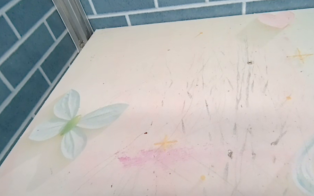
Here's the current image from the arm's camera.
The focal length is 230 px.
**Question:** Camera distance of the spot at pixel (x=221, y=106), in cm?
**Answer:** It's about 25 cm away.

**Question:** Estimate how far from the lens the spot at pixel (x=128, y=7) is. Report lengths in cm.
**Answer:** Close to 47 cm.

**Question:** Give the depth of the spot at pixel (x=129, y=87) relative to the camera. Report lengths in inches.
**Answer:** It's roughly 13 in from the lens.

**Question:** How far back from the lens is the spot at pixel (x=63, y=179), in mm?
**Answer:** The depth is 237 mm.

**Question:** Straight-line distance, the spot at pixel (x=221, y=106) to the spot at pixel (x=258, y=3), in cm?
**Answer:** ~24 cm

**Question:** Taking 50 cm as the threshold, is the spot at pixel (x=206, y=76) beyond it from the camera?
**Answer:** No.

